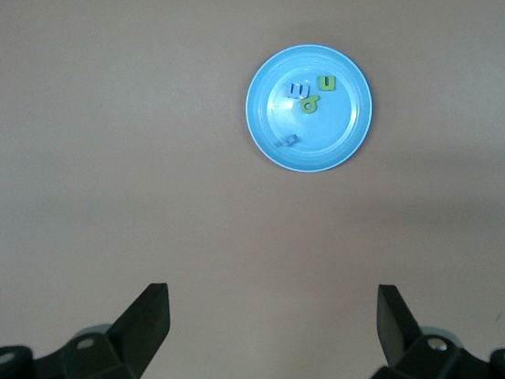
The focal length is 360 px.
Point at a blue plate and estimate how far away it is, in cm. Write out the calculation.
Position in the image: (309, 96)
Opposite edges: (308, 45), (308, 172)
Apparent size = 172 - 45 = 127 px
Actual size ~ 19.9 cm
Distance = focal length * actual size / apparent size = 360 * 19.9 / 127 = 56.4 cm
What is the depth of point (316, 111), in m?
0.57
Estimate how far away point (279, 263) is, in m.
0.62
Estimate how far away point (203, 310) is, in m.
0.65
